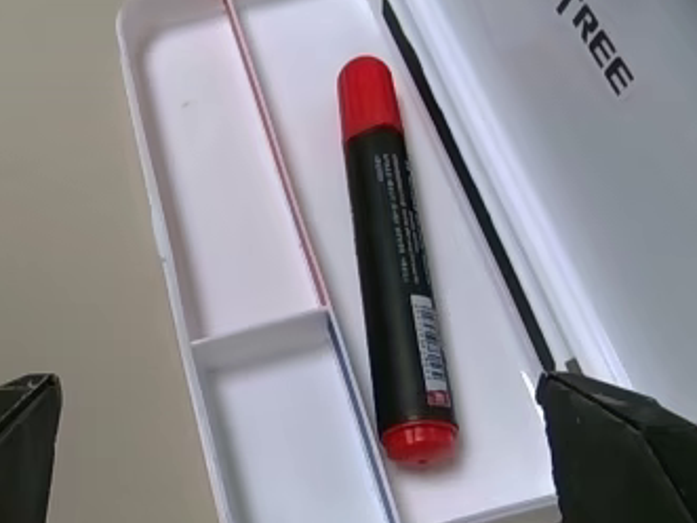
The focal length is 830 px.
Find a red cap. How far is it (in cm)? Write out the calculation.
Pixel: (367, 98)
Edges: (341, 101), (394, 90)
Apparent size = sqrt((394 - 341)^2 + (101 - 90)^2) = 54 px
Real size: about 1.6 cm
Depth = focal length * real size / apparent size = 830 * 1.6 / 54 = 24.6 cm
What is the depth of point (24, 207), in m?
0.254
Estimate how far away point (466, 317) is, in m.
0.211
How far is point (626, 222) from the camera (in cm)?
17.7
